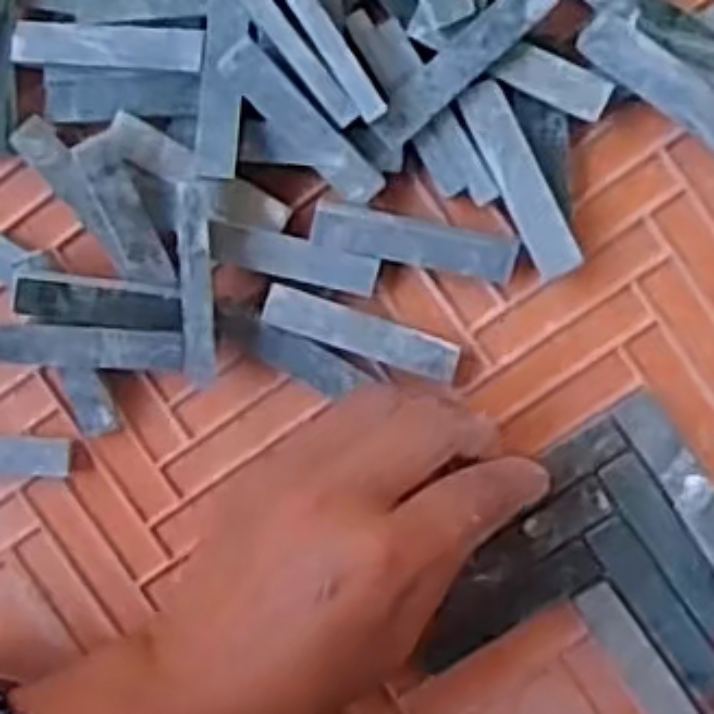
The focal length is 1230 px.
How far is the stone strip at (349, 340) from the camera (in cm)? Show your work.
Opposite edges: (264, 302), (458, 368)
Real span ~ 6.6 cm
Span in the image = sqrt((458 - 264)**2 + (368 - 302)**2) = 205 px
Depth = focal length * real span / span in the image = 1230 * 6.6 / 205 = 39.6 cm
